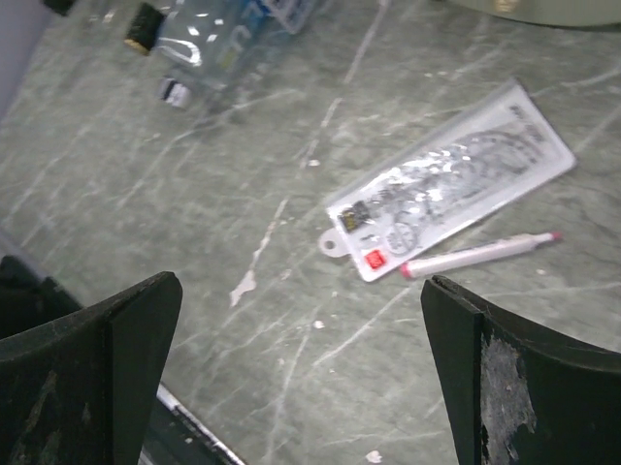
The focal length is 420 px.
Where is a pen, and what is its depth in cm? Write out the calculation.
Position in the image: (513, 246)
Edges: (401, 272), (561, 234)
Apparent span = √((561 - 401)² + (272 - 234)²) = 164 px
Real span ≈ 11.2 cm
Depth = focal length · real span / apparent span = 420 · 11.2 / 164 = 28.7 cm
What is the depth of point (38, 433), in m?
0.074
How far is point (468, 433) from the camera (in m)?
0.106
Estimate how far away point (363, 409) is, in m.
0.323
